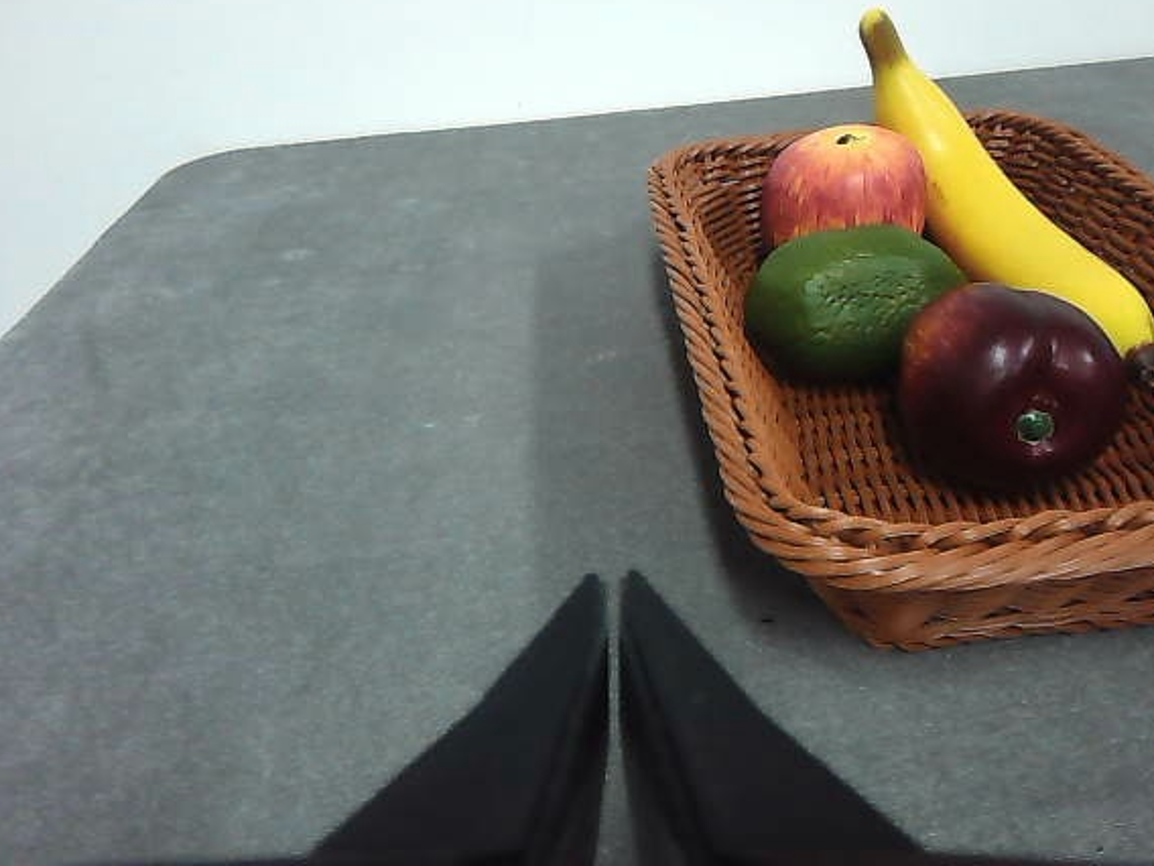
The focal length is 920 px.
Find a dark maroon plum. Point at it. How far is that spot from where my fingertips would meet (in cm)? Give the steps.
Where the fingertips would meet: pixel (622, 601), depth ≈ 12.3 cm
Dark maroon plum: pixel (1010, 383), depth ≈ 26.7 cm
Ahead = object depth - fingertip depth = 26.7 - 12.3 = 14.4 cm
Right of the fingertips ≈ 11.3 cm
Down from the fingertips ≈ -2.9 cm
Total distance = sqrt(ahead^2 + right^2 + down^2) = sqrt(14.4^2 + 11.3^2 + (-2.9)^2) = 18.5 cm
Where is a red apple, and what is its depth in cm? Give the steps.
Pixel: (844, 181)
Edges: (763, 189), (925, 175)
Span in the image = sqrt((925 - 763)^2 + (189 - 175)^2) = 163 px
True span ≈ 6.4 cm
Distance from the camera = focal length * true span / span in the image = 920 * 6.4 / 163 = 36.1 cm
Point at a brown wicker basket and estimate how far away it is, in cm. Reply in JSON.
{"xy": [966, 549], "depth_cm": 20.6}
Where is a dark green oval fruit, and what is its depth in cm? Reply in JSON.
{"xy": [848, 301], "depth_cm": 32.0}
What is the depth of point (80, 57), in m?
0.65
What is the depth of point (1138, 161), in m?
0.54
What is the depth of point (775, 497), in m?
0.22
